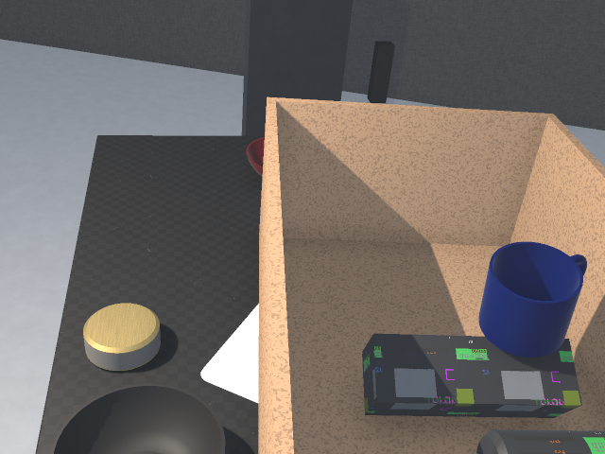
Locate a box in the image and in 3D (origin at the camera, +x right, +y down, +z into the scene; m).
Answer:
[464,378], at (0.166, 0.155, 0.670)

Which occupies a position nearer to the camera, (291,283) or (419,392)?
(419,392)

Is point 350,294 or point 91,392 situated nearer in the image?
point 91,392

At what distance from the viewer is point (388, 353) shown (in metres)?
0.674

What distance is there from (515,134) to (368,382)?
431mm

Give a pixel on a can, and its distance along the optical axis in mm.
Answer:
(122, 337), 733 mm

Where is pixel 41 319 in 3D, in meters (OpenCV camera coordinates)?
(-0.833, 0.294, 2.088)

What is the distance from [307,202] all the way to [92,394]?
406mm

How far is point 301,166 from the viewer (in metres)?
0.925

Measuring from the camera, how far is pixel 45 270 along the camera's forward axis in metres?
2.297

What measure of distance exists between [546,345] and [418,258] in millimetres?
327

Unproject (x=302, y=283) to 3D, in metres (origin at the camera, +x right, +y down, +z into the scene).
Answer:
(-0.001, 0.077, 0.897)

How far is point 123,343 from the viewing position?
0.724 meters

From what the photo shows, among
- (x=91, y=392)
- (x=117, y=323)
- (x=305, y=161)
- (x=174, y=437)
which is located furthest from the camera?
(x=305, y=161)

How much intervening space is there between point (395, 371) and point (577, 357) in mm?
276

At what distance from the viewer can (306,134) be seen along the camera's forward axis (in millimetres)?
898

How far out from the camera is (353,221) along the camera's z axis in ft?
3.212

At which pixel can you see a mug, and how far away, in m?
(533, 280), 0.715 m

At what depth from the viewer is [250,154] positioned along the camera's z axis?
44.79 inches

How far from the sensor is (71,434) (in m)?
0.613
